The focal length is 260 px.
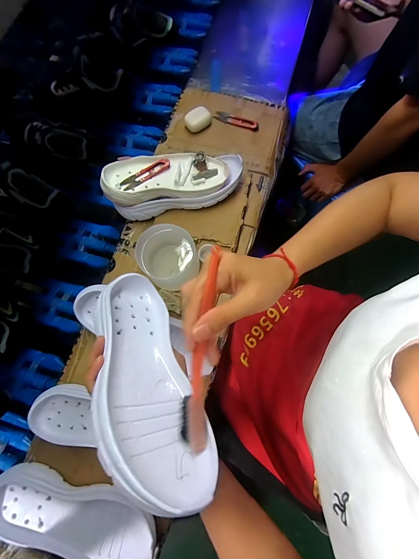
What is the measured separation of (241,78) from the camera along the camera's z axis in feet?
2.11

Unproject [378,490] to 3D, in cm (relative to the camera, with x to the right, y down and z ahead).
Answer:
(12.1, 15.1, 18.6)

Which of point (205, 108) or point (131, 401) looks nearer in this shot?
point (131, 401)

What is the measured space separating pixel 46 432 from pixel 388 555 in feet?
1.38

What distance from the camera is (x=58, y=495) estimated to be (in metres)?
0.37

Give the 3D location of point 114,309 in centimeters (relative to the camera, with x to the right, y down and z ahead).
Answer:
(-11.3, 3.5, 31.0)

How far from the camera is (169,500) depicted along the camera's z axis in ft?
0.59

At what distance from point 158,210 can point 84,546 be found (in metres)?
0.53

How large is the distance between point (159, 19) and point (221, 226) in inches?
24.75

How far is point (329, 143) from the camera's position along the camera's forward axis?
729 millimetres

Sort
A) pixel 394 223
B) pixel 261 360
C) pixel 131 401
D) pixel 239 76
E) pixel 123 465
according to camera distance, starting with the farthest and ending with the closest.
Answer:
pixel 239 76
pixel 261 360
pixel 394 223
pixel 131 401
pixel 123 465

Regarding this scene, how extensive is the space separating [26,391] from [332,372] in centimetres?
50.4

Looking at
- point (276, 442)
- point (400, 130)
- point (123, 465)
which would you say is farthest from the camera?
point (400, 130)

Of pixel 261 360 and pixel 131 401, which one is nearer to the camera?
pixel 131 401

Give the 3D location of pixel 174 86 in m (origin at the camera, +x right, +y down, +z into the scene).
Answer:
(-0.090, -0.503, 0.677)

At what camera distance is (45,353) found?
491 mm

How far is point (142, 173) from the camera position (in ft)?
1.56

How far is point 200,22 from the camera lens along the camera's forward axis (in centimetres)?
75.9

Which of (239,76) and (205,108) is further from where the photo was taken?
(239,76)

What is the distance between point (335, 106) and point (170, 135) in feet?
1.56

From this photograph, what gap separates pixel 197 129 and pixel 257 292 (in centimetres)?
49.7

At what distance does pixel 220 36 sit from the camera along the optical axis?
2.282 feet

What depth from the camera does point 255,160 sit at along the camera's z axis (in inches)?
21.70
